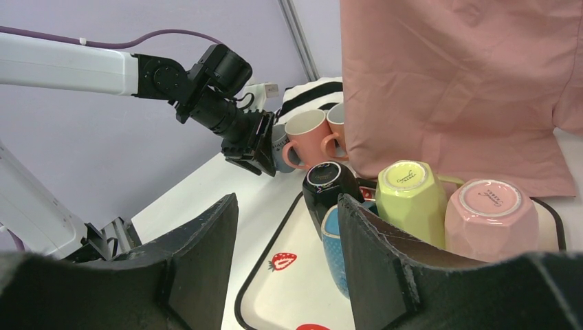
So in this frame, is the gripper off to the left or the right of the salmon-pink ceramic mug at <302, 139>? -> left
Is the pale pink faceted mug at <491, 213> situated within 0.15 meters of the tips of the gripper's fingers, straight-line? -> no
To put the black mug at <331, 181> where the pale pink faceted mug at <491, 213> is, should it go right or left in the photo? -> right
